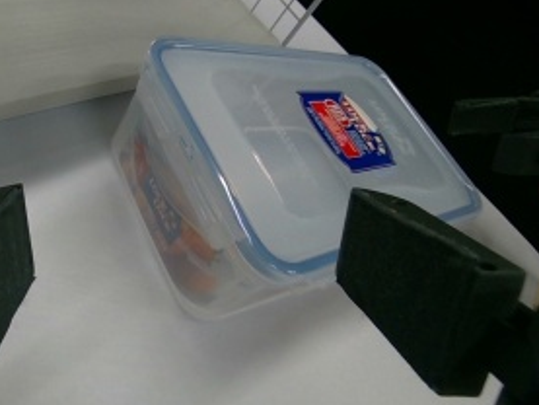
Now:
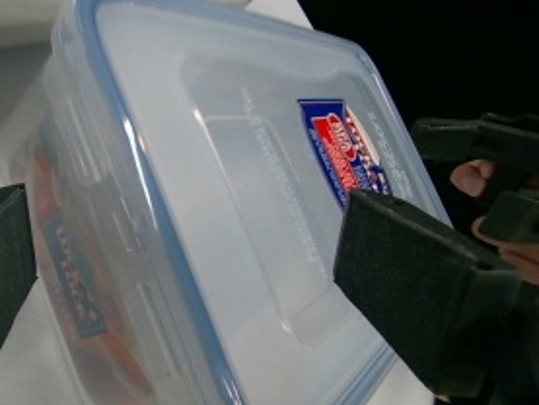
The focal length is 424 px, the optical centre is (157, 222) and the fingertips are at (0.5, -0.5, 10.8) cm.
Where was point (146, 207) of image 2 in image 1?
[194, 141]
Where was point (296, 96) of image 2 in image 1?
[296, 89]
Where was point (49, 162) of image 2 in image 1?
[142, 143]
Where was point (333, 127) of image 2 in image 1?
[330, 107]
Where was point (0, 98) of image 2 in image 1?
[113, 120]
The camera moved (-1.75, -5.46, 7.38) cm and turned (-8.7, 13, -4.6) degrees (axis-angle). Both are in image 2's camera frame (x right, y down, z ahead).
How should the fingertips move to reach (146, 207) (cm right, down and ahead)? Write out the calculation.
Same point in image 1: (194, 141)
Lens distortion: small
With the camera's turn undone = (194, 141) rotated by (8.7, -13, 4.6) degrees = (106, 70)
Shift in y = 70 - 207 = -137 px
Pixels from centre = 70 - 222 = -152 px
Depth = (focal length × move down - pixels from centre × move ahead) / shift = (424 × (-5.46) - (-152) × 7.38) / (-137) = (-2315.04 - (-1121.76)) / (-137) = -1193.28 / (-137) = 8.7 cm
Right of the camera = (x - centre x) × depth / focal length = (146 - 157) × 8.7 / 424 = -0.2 cm
Down from the camera = (y - centre y) × depth / focal length = (207 - 222) × 8.7 / 424 = -0.3 cm
From the fingertips = (right, down, depth) - fingertips = (-0.2, -0.3, 8.7) - (0.5, -0.5, 10.8) = (-0.7, 0.2, -2.1) cm
Between the fingers? yes
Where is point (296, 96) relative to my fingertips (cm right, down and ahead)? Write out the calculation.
Same point in image 1: (296, 89)
Lens distortion: small
With the camera's turn undone = (296, 89) rotated by (8.7, -13, 4.6) degrees = (213, 31)
Shift in x = 213 - 296 = -83 px
Pixels from centre = 213 - 157 = 56 px
Depth = (focal length × move right - pixels from centre × move ahead) / shift = (424 × (-1.75) - 56 × 7.38) / (-83) = (-742 - 413.28) / (-83) = -1155.28 / (-83) = 13.9 cm
Right of the camera = (x - centre x) × depth / focal length = (296 - 157) × 13.9 / 424 = 4.6 cm
Down from the camera = (y - centre y) × depth / focal length = (96 - 222) × 13.9 / 424 = -4.1 cm
From the fingertips = (right, down, depth) - fingertips = (4.6, -4.1, 13.9) - (0.5, -0.5, 10.8) = (4.1, -3.6, 3.1) cm
Between the fingers? no
